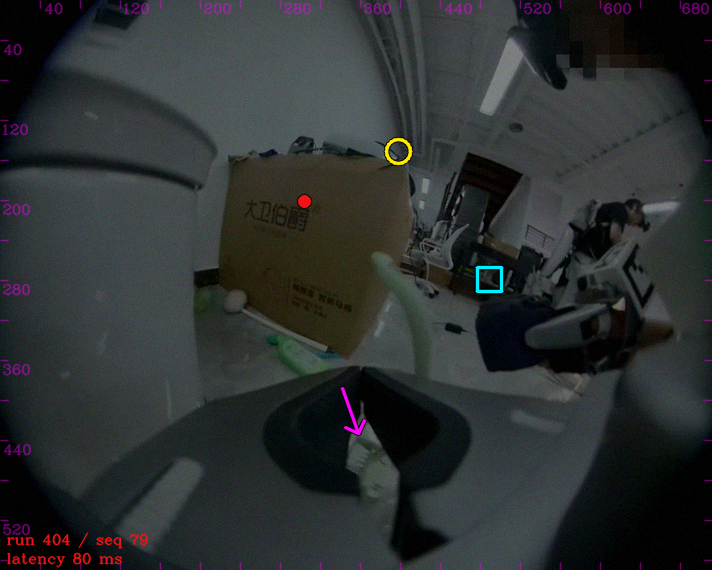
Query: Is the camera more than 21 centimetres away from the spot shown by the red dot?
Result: Yep
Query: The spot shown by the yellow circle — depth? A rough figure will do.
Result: 297 centimetres
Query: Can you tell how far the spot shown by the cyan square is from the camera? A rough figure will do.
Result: 258 centimetres
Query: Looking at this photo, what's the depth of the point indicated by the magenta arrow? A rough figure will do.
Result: 32 centimetres
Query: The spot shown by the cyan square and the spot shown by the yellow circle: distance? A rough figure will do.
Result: 315 centimetres
